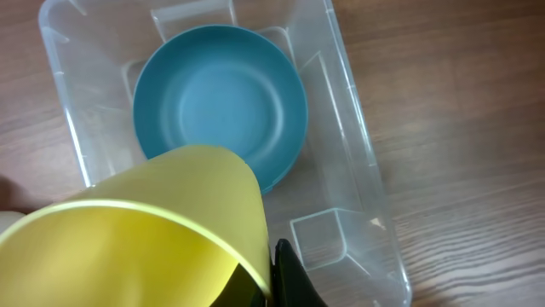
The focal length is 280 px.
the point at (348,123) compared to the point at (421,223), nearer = The point at (348,123)
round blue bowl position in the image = (222,101)
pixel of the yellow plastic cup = (146,230)
